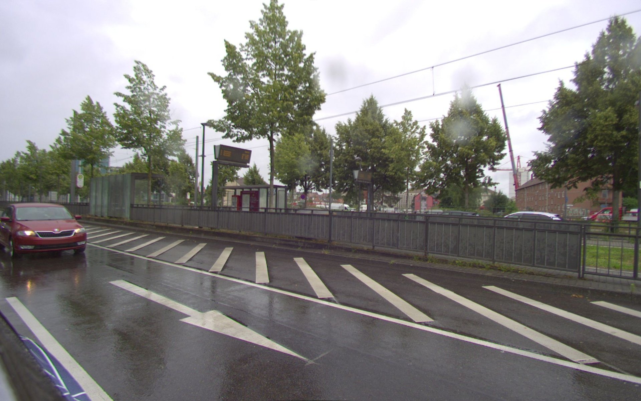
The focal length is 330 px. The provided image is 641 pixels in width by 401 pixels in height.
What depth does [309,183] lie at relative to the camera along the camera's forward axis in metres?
42.0

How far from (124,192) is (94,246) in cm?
964

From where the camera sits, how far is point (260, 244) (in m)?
11.0

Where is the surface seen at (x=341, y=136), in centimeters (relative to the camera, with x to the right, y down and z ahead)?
(262, -624, 3426)

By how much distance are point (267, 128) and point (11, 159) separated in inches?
1996

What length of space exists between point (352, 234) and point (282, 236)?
307cm

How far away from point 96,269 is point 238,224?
553cm

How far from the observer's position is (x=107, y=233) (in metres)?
16.3

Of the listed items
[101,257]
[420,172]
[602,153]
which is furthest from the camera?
[420,172]

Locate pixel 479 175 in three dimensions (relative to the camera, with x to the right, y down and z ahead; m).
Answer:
(15.77, -2.22, 32.11)

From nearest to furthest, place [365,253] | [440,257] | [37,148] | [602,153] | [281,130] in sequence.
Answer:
[440,257] < [365,253] < [281,130] < [602,153] < [37,148]

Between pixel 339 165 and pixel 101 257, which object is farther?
pixel 339 165

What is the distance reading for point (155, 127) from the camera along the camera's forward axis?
1776cm

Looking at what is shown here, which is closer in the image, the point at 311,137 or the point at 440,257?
the point at 440,257

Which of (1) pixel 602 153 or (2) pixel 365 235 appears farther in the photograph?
(1) pixel 602 153

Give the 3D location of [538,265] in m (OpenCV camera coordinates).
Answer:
(4.26, 1.22, 6.36)

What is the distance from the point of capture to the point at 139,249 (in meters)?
10.9

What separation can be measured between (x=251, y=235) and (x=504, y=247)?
26.1 ft

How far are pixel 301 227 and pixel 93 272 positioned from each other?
540cm

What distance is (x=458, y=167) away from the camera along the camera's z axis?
2900 centimetres

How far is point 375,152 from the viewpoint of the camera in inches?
1271

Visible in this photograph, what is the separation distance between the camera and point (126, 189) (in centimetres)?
1989

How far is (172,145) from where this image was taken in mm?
18151
